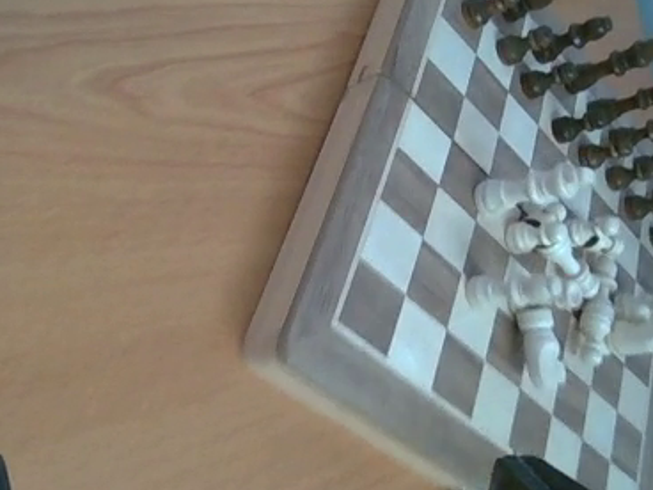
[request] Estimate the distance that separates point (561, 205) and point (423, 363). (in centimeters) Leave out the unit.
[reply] 15.7
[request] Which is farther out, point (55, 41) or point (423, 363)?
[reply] point (423, 363)
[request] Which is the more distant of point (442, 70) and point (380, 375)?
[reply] point (442, 70)
